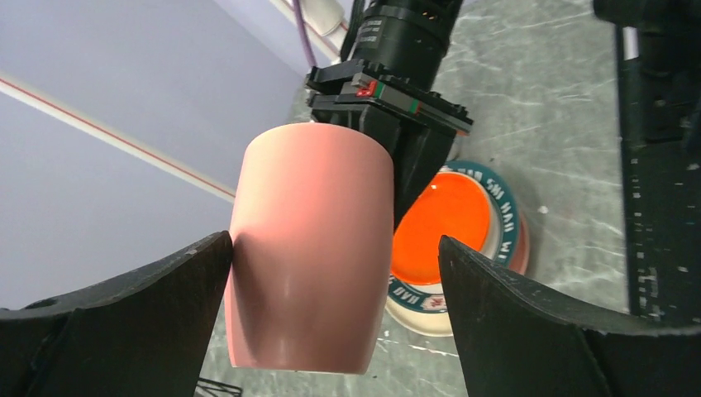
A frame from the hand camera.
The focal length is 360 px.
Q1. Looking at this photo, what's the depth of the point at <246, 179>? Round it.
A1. About 16 cm

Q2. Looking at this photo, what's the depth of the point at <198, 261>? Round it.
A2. About 12 cm

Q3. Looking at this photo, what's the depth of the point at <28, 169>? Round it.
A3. About 56 cm

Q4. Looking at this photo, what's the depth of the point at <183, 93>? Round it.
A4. About 75 cm

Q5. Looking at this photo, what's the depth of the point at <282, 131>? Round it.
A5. About 16 cm

